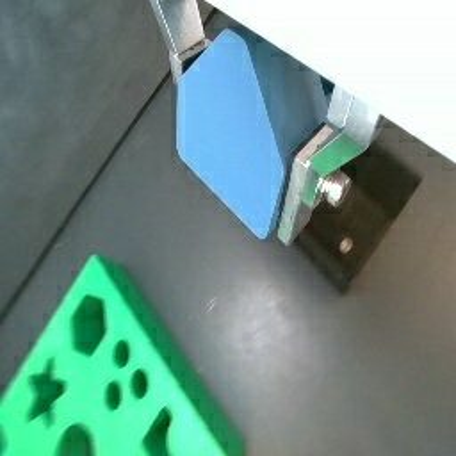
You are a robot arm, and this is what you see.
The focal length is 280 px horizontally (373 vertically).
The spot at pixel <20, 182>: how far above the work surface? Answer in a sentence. It's 5.7 centimeters up.
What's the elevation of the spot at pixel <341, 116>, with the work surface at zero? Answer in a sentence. Its height is 21.4 centimeters.
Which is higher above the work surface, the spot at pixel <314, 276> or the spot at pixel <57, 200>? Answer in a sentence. It's the spot at pixel <57, 200>.
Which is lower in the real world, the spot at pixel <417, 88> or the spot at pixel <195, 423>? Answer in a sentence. It's the spot at pixel <195, 423>.
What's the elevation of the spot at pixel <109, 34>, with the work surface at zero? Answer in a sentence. It's 6.7 centimeters up.
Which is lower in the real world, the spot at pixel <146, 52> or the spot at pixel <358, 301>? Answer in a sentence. It's the spot at pixel <358, 301>.
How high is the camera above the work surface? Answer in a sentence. It's 31.1 centimeters up.
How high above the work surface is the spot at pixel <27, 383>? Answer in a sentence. It's 4.9 centimeters up.
